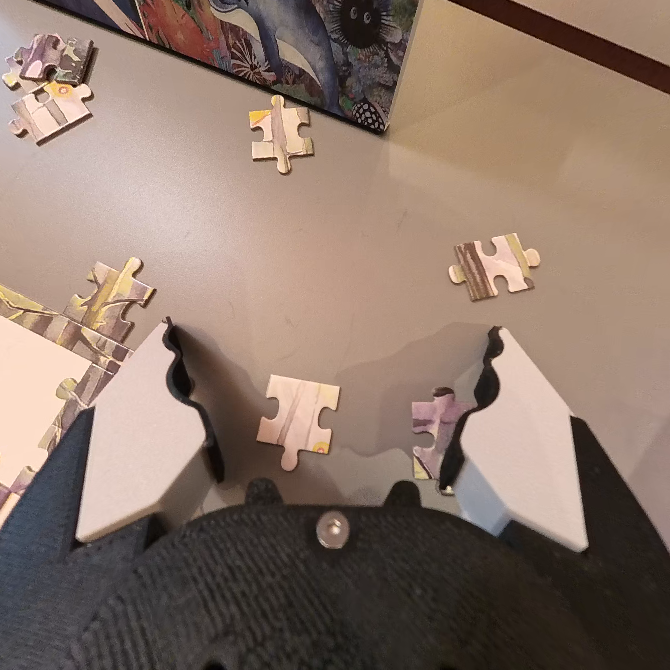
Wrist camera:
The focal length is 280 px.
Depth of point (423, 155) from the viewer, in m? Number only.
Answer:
0.160
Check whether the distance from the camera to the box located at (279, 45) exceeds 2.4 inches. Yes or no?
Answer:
Yes.
